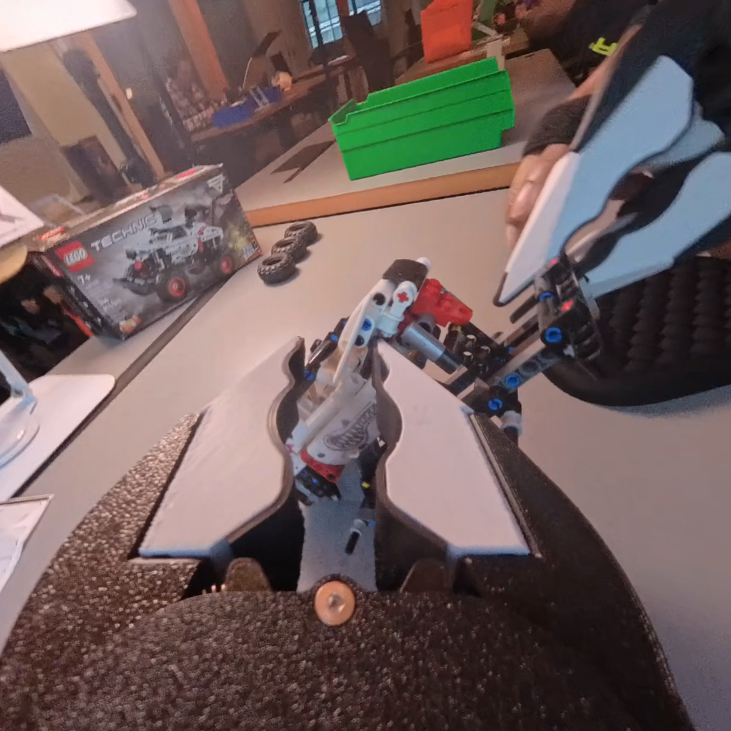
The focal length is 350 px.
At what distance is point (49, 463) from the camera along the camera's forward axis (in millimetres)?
331

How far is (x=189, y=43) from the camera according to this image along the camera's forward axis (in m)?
3.246

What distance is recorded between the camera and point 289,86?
3654 millimetres

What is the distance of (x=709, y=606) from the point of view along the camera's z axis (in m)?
0.165

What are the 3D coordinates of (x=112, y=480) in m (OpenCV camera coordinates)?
(-0.226, 0.103, 0.295)

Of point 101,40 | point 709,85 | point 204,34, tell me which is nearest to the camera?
point 709,85

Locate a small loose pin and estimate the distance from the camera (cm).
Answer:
(355, 538), 20.6 cm

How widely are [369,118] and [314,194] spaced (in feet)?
0.506

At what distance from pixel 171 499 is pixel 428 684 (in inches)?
2.18

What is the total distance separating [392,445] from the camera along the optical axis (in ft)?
0.340

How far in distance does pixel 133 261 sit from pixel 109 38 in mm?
479

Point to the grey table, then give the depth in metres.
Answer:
[606,483], 0.214 metres

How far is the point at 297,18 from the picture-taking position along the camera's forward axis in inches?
170.26

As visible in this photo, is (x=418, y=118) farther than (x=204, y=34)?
No

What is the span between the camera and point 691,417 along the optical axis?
0.768ft

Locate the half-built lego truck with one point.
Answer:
[336, 420]

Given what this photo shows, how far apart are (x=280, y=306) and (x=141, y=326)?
218mm

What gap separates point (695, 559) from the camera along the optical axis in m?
0.179

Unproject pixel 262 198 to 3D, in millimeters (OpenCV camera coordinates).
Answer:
(-222, -351, 749)
